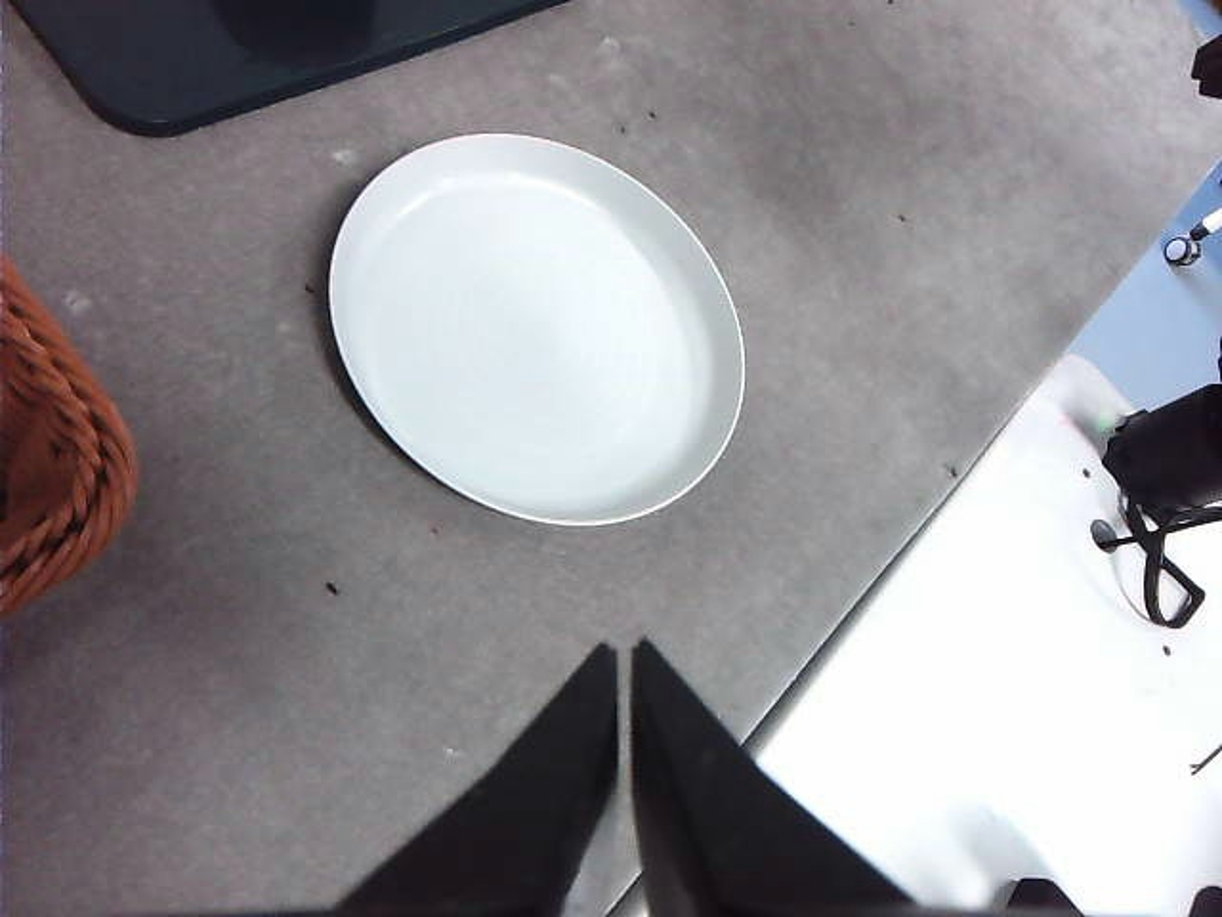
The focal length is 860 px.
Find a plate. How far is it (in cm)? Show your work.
Pixel: (537, 325)
Edges: (352, 207), (722, 454)
Size in the image = √((722 − 352)² + (454 − 207)²) = 445 px
Real size ≈ 18.8 cm
Depth = focal length × real size / size in the image = 860 × 18.8 / 445 = 36.3 cm
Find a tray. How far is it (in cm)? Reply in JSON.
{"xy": [174, 65], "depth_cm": 35.4}
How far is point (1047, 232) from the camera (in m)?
0.583
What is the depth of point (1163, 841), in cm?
43.6
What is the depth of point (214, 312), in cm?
33.2
